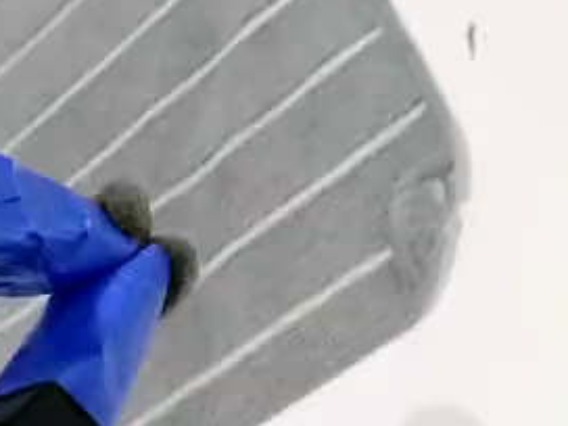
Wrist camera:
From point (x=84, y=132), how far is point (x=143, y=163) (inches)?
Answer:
0.8 inches
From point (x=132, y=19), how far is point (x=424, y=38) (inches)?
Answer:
3.2 inches
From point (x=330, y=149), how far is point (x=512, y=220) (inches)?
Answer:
1.8 inches
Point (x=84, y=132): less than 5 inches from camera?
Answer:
No
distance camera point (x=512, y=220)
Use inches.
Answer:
8.2 inches
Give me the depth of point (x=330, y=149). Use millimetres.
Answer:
226 millimetres
